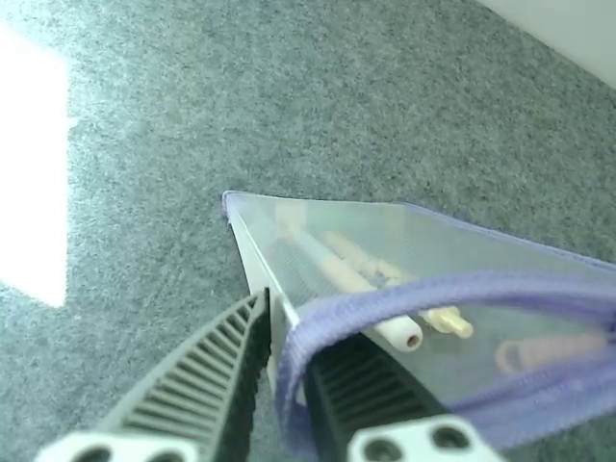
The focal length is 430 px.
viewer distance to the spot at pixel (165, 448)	7.2 centimeters
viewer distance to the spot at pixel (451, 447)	7.5 centimeters
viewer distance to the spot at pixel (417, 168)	34.3 centimeters
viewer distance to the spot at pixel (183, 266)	27.4 centimeters
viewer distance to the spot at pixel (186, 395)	9.1 centimeters
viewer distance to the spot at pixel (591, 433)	31.4 centimeters
